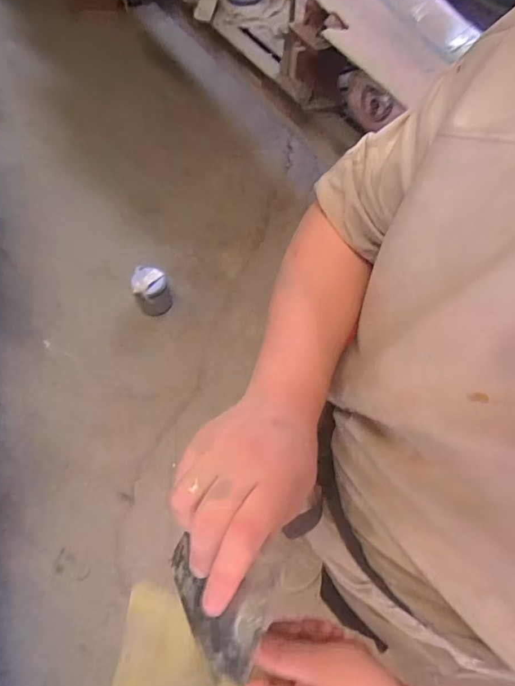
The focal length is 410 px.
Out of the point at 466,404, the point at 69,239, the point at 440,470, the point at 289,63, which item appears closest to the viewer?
the point at 466,404

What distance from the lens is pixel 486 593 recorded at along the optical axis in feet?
0.871

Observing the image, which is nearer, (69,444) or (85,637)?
(85,637)

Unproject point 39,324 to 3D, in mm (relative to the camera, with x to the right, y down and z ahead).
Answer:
(-899, -75, 1714)

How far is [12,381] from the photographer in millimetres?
1567

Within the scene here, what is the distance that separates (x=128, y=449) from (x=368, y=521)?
128.1 centimetres

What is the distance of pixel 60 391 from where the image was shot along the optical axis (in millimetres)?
1567

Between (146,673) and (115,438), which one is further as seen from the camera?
(115,438)

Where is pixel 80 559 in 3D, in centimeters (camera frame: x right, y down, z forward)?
(-57.4, 70.6, 133.7)

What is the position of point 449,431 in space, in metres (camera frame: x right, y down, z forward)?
(0.123, 0.057, 0.264)

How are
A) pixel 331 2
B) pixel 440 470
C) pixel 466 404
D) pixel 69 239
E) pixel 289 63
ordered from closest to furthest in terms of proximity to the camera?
pixel 466 404 < pixel 440 470 < pixel 331 2 < pixel 289 63 < pixel 69 239

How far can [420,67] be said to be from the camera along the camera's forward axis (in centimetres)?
118.4

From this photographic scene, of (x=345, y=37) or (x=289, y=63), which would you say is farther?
(x=289, y=63)

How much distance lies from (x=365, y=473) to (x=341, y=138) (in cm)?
141.9

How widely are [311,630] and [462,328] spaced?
0.864ft

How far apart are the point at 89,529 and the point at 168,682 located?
125.3cm

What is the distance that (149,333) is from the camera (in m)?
1.713

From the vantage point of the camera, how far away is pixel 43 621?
1.265 m

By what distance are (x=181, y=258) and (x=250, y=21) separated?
0.943 meters

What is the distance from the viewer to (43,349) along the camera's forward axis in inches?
65.37

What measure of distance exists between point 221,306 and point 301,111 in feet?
2.603

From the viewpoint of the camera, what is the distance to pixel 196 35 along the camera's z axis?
1585 millimetres

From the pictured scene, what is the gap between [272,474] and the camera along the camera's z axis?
25.2 centimetres
